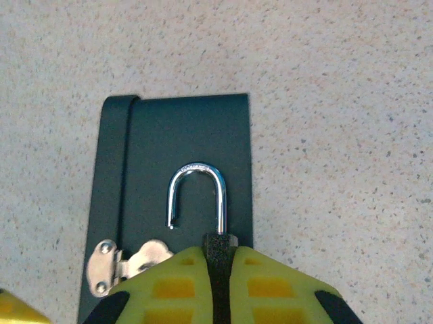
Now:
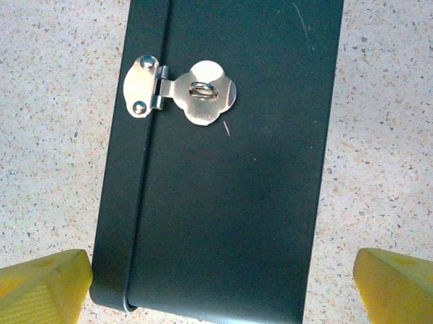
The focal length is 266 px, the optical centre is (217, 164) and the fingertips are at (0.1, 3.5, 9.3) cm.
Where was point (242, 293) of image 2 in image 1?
out of view
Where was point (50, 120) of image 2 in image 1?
[34, 229]
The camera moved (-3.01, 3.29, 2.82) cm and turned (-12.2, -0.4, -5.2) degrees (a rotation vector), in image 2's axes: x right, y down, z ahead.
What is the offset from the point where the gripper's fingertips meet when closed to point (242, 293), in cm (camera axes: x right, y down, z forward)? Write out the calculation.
In image 1: out of view, so can't triangulate
Estimated depth ≈ 9.2 cm
Right of the camera = (x − centre x) × depth ÷ focal length = (242 − 217) × 9.2 ÷ 266 = 0.9 cm
Down from the camera = (y − centre y) × depth ÷ focal length = (293 − 164) × 9.2 ÷ 266 = 4.5 cm
From the fingertips = (right, down, depth) − fingertips = (0.9, 4.5, 9.2) − (0.1, 3.5, 9.3) = (0.8, 1.0, -0.1) cm
Between the fingers? yes
